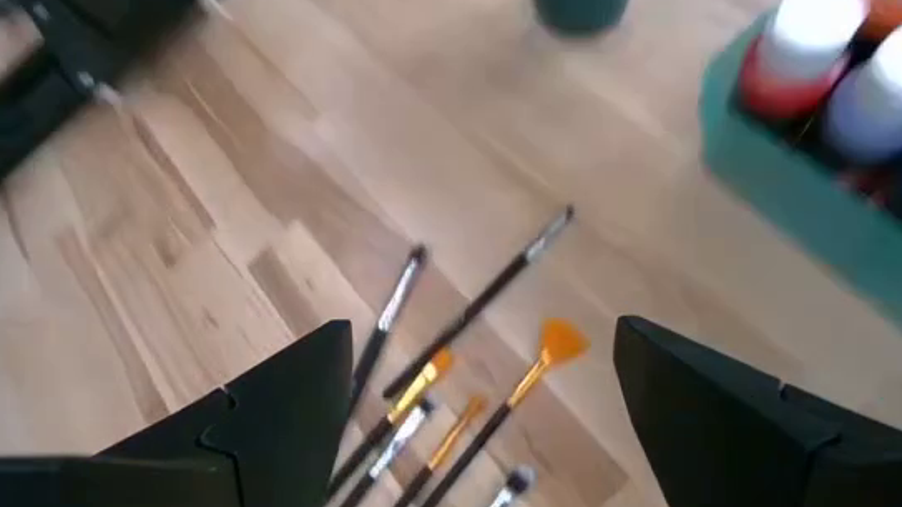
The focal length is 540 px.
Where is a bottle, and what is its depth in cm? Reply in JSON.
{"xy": [794, 60], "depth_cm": 18.6}
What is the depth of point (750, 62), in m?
0.208
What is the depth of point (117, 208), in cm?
38.2
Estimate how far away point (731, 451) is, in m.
0.071
